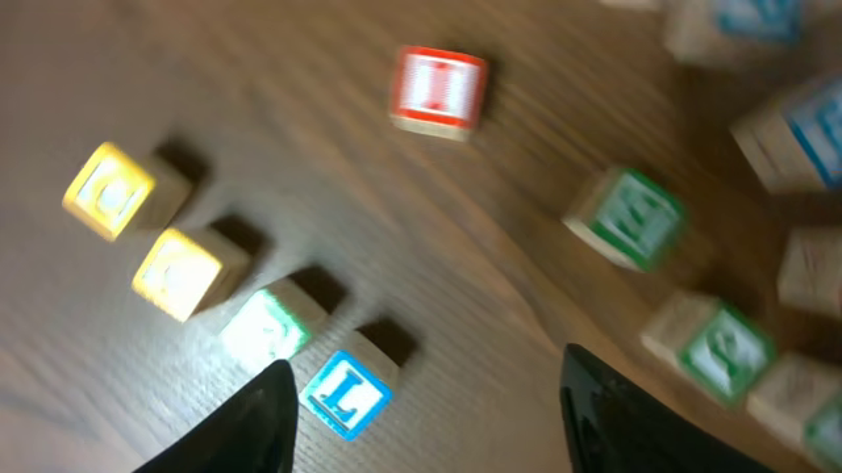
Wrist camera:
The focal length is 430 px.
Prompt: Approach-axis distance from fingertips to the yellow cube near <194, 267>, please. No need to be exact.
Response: 9 cm.

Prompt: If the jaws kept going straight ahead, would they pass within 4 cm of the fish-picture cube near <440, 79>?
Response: No.

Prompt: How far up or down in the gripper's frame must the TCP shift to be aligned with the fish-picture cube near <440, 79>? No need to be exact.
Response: 6 cm up.

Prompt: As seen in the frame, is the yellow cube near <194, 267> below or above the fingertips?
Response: Above.

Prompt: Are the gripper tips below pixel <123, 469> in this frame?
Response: No.

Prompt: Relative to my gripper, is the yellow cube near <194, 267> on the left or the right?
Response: Left.

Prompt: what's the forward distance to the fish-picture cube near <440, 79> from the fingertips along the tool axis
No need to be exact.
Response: 11 cm.

